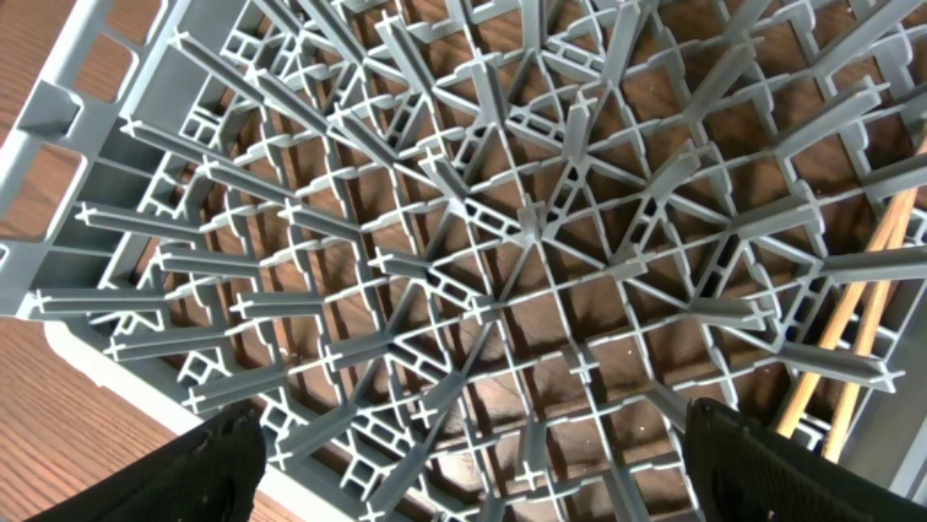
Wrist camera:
(1) Estimate the left/right move needed to align the gripper with the grey dishwasher rack at 507,218. Use centimetres.
Solution: 2.6 to the right
(2) tool tip to the chopsticks at 845,308, distance please
Use centimetres. Leave out the unit.
Solution: 25.5
(3) Along the line the hand is pointing, how far ahead of the fingertips does the grey dishwasher rack at 507,218 lie? Use centimetres. Leave out the unit.
Solution: 21.2
